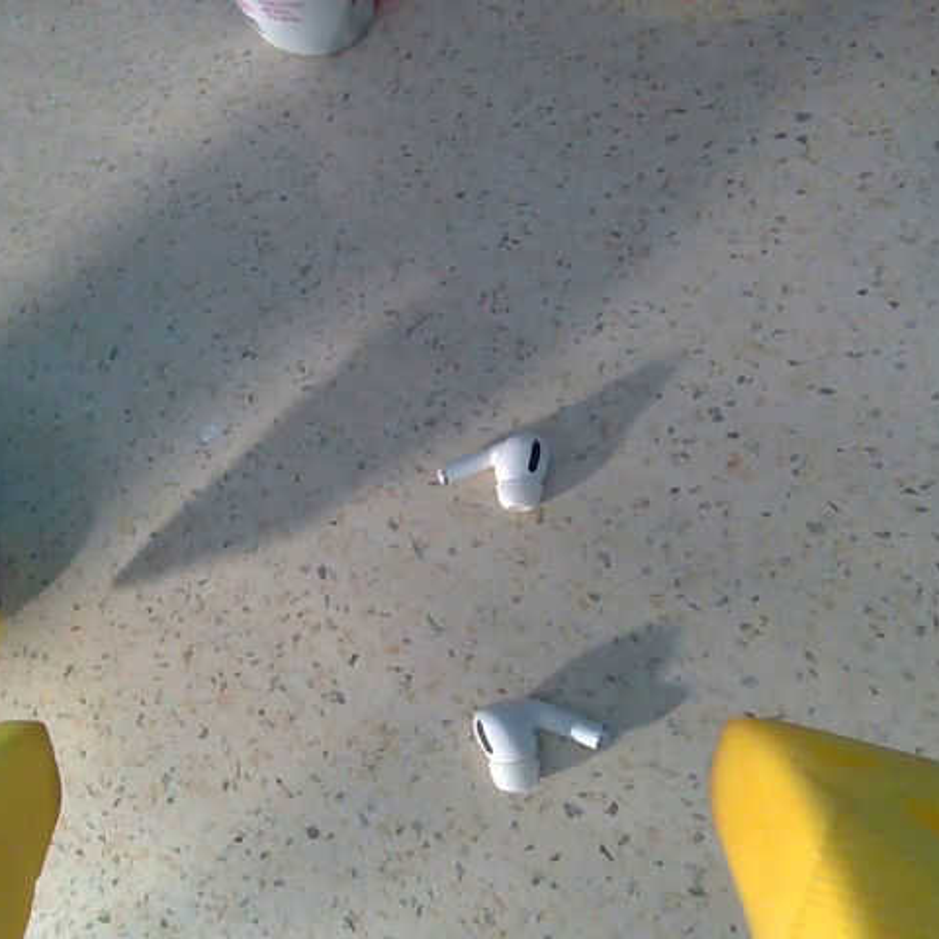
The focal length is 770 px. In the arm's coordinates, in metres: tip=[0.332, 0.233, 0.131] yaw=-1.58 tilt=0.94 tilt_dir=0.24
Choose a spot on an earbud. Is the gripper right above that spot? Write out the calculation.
Earbud: pixel (505, 728)
Going straight down, the gripper lands at: (532, 796)
Offset right in the picture ≈ -0.003 m
Offset up in the picture ≈ 0.015 m
Picture right, in the arm's axes = (cos(yaw), sin(yaw)) = (cos(-1.58), sin(-1.58)) = (-0.009, -1.000)
Picture up, in the arm's axes = (-sin(yaw), cos(yaw)) = (1.000, -0.009)
Move = offset right * picture right + offset up * picture up = -0.003 * (-0.009, -1.000) + 0.015 * (1.000, -0.009) = (0.015, 0.003) m
Target = tip + move = (0.332, 0.233) + (0.015, 0.003) = (0.347, 0.236) m
Length of the move = sqrt(0.015^2 + 0.003^2) = 0.015 m
Lined up (within 0.02 m)? 0.015 < 0.02, so yes
